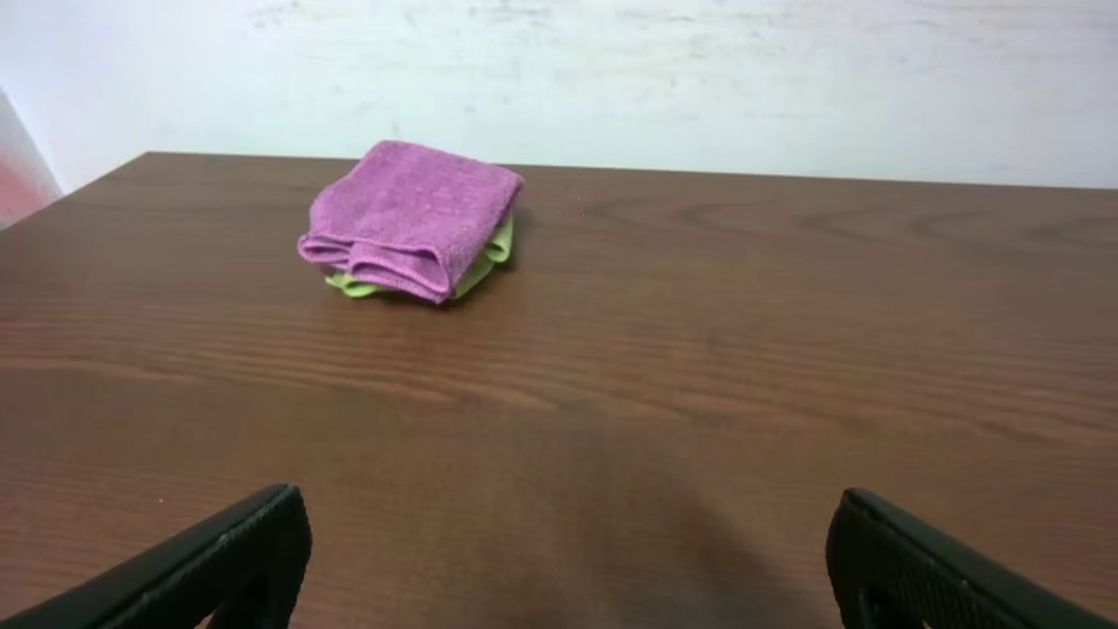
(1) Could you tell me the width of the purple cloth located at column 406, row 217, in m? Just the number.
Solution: 0.123
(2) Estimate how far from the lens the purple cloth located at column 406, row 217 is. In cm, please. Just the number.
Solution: 39.5
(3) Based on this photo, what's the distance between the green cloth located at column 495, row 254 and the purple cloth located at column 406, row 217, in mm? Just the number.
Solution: 67
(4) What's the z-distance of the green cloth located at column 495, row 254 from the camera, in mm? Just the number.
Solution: 413
